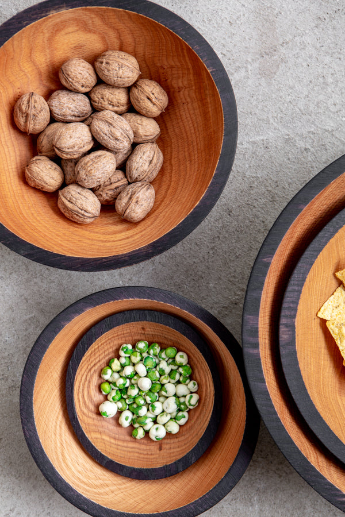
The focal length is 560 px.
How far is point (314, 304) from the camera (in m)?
0.469
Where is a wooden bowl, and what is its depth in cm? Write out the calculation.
Location: (119, 437)
Edges: (118, 313), (161, 477)
Size in the image = sqrt((161 - 118)^2 + (477 - 313)^2) = 170 px
Real size: about 15.3 cm
Depth = focal length * real size / size in the image = 560 * 15.3 / 170 = 50.4 cm
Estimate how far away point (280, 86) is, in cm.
56.0
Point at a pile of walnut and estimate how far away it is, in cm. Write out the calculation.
Location: (96, 138)
Edges: (91, 220), (100, 55)
Size in the image = sqrt((100 - 91)^2 + (220 - 55)^2) = 165 px
Real size: about 14.2 cm
Depth = focal length * real size / size in the image = 560 * 14.2 / 165 = 48.2 cm
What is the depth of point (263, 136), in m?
0.558
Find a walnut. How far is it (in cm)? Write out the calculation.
Location: (117, 68)
Edges: (95, 61), (140, 74)
Size in the image = sqrt((140 - 95)^2 + (74 - 61)^2) = 47 px
Real size: about 3.9 cm
Depth = focal length * real size / size in the image = 560 * 3.9 / 47 = 46.5 cm
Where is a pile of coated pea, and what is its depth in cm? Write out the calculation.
Location: (149, 389)
Edges: (111, 359), (186, 421)
Size in the image = sqrt((186 - 111)^2 + (421 - 359)^2) = 97 px
Real size: about 8.9 cm
Depth = focal length * real size / size in the image = 560 * 8.9 / 97 = 51.4 cm
